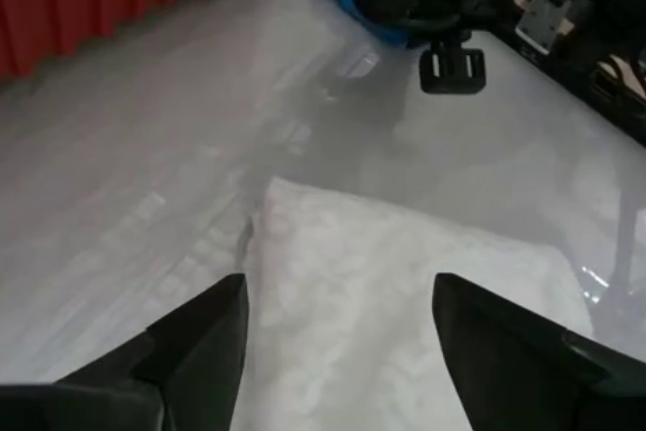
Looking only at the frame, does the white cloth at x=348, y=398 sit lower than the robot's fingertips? yes
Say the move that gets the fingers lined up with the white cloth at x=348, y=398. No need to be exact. 2 cm to the right, then 13 cm down
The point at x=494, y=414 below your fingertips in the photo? yes
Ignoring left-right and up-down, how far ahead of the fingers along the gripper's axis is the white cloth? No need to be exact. around 11 cm
